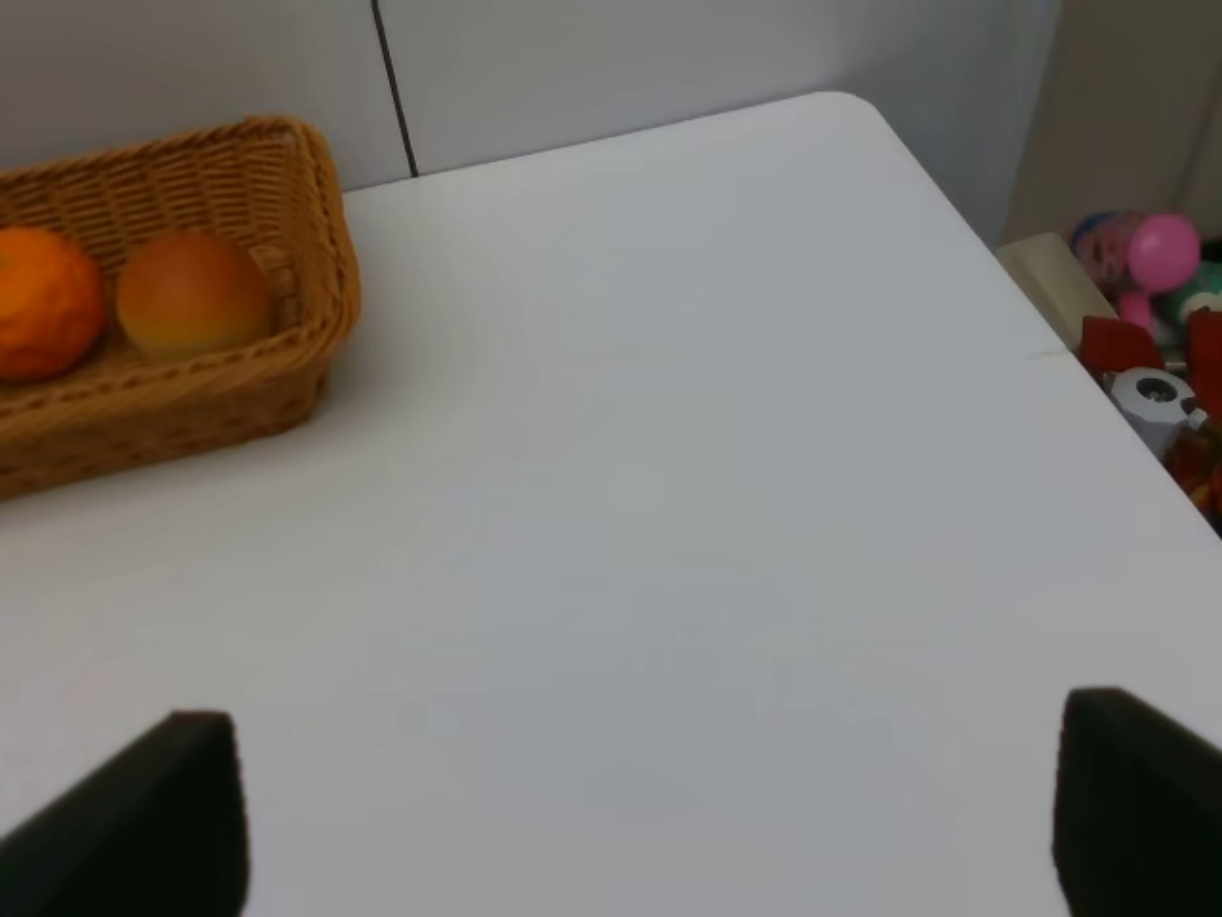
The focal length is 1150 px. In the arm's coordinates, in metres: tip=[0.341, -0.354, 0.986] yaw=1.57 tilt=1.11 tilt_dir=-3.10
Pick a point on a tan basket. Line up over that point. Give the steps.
Tan basket: pixel (287, 363)
Spot straight below the gripper: below the image
Gap right in the image ≈ -0.157 m
Gap up in the image ≈ 0.296 m
Image right, in the arm's axes = (cos(yaw), sin(yaw)) = (cos(1.57), sin(1.57)) = (0.001, 1.000)
Image up, in the arm's axes = (-sin(yaw), cos(yaw)) = (-1.000, 0.001)
Move = gap right × image right + gap up × image up = -0.157 × (0.001, 1.000) + 0.296 × (-1.000, 0.001) = (-0.296, -0.157) m
New position = tip + move = (0.341, -0.354) + (-0.296, -0.157) = (0.045, -0.511) m
Distance to move = √((-0.296)² + (-0.157)²) = 0.335 m
Lined up before moving (within 0.02 m)? 0.335 ≥ 0.02, so no
